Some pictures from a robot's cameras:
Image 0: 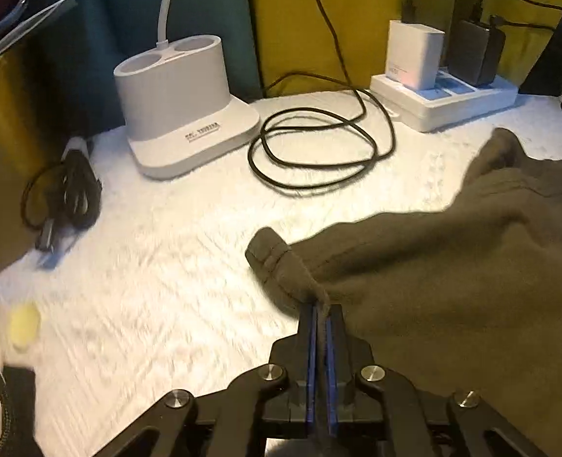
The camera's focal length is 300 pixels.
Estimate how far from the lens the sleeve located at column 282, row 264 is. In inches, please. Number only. 5.0
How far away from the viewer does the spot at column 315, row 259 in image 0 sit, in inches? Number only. 5.0
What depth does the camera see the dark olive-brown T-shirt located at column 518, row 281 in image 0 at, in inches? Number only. 3.9
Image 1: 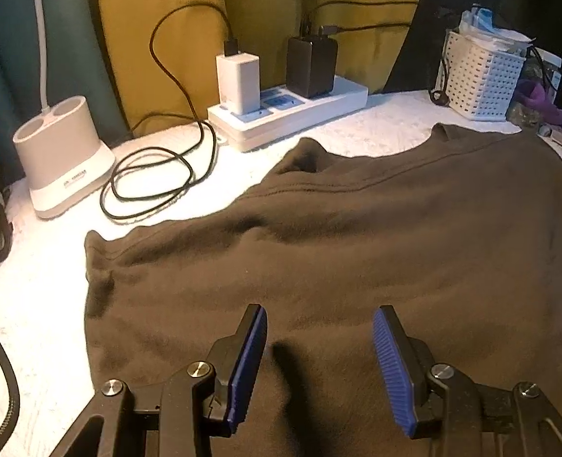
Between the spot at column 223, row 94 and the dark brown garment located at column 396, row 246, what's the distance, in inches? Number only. 9.0
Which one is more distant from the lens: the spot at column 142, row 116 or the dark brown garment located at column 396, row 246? spot at column 142, row 116
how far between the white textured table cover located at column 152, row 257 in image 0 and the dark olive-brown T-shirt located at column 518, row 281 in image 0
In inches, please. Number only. 7.3
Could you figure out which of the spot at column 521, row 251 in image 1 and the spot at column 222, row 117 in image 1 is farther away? spot at column 222, row 117 in image 1
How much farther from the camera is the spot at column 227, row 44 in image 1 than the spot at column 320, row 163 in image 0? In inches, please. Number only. 2.2
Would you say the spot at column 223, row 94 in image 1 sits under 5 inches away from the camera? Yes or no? No
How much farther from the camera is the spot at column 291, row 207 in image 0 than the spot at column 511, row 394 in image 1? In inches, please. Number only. 4.6
